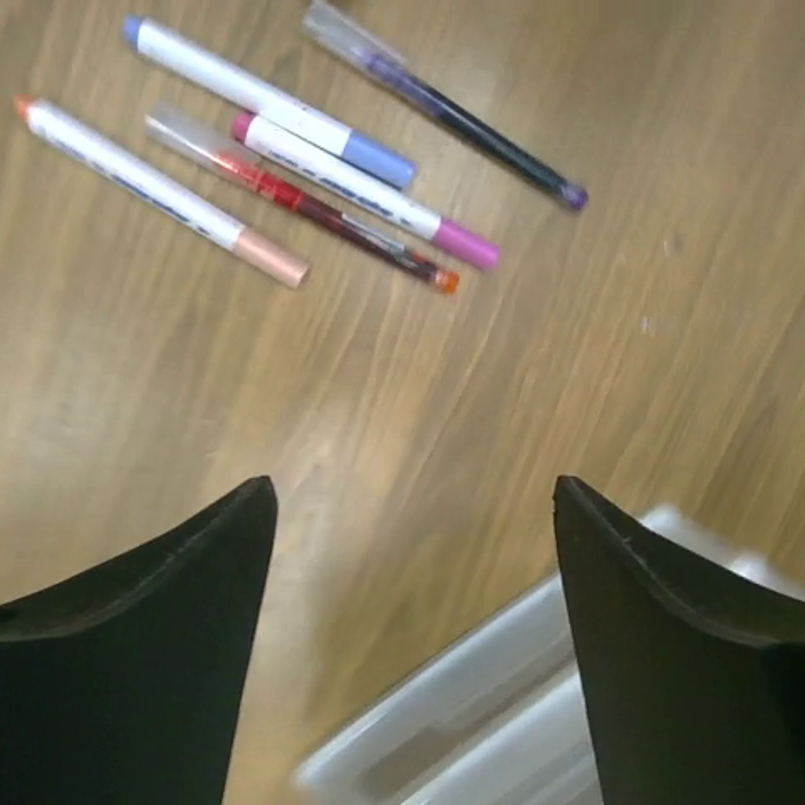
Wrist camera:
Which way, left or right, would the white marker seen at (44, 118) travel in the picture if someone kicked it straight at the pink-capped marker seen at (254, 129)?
right
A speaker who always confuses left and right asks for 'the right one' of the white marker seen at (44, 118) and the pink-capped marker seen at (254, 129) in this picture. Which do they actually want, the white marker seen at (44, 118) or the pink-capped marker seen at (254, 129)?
the white marker
